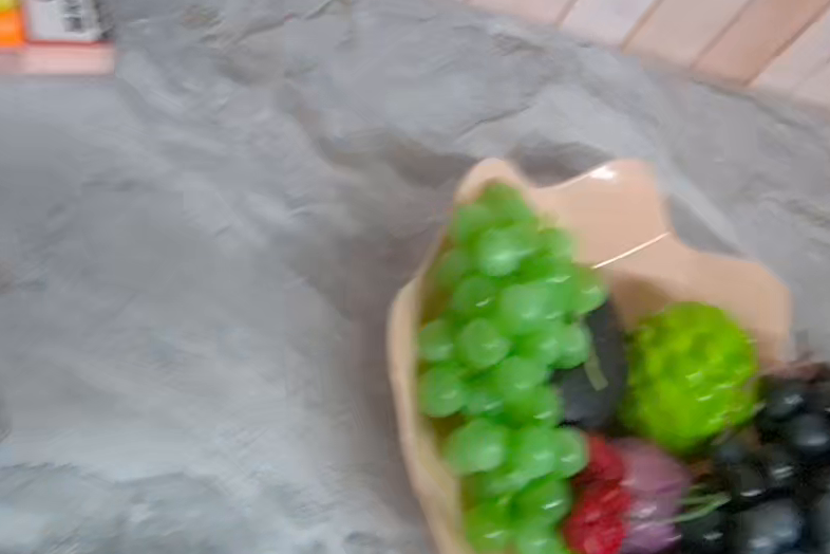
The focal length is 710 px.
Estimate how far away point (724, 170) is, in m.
0.52
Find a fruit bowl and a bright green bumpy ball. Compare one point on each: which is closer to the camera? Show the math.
Fruit bowl: at (607, 205), depth ≈ 37.3 cm
Bright green bumpy ball: at (692, 394), depth ≈ 32.3 cm
Depths: 32.3 < 37.3
Closer to the camera: bright green bumpy ball
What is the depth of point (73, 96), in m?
0.34
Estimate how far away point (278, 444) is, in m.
0.31
